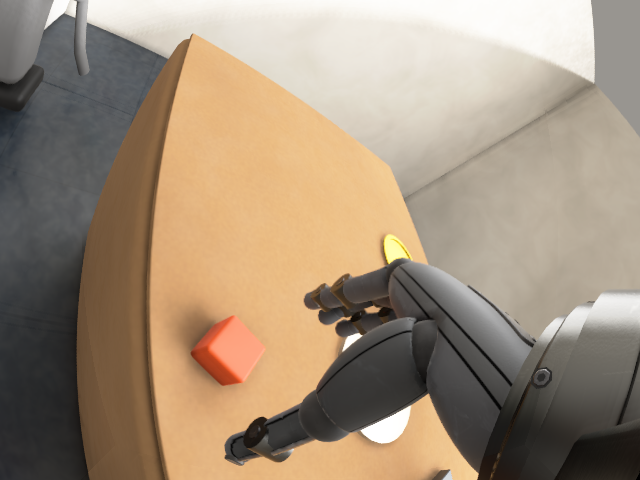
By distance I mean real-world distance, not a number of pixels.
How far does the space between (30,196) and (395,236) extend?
3.420 ft

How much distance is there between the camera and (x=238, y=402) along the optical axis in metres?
0.198

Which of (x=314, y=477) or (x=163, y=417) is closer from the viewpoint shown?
(x=163, y=417)

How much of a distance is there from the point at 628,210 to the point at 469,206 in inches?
64.21

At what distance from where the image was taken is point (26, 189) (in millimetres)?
611

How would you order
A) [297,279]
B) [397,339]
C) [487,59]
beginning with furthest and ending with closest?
[487,59], [297,279], [397,339]

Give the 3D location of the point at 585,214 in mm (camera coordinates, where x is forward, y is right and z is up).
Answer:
(1941, 2338, 225)

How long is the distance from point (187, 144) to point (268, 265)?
0.489 ft

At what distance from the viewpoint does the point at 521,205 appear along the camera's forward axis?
2391mm

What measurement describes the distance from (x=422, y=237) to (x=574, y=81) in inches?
92.44

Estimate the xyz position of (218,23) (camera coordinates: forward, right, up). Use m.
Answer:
(1.281, -0.548, 1.168)

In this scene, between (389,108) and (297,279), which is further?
(389,108)

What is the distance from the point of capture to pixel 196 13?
1.189 meters

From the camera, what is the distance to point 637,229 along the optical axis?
1.559m

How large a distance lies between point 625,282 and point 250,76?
9.691 ft

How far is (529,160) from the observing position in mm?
2387

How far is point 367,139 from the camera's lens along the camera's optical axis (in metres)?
2.369

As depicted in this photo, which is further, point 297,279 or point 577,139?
point 577,139

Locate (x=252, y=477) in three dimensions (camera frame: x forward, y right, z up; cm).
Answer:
(17.0, -4.9, -17.4)

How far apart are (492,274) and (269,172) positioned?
8.880 ft

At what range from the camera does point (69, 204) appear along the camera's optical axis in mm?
725

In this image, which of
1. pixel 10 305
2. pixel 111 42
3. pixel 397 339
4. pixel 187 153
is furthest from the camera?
pixel 111 42

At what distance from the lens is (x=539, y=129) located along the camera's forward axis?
7.671 ft
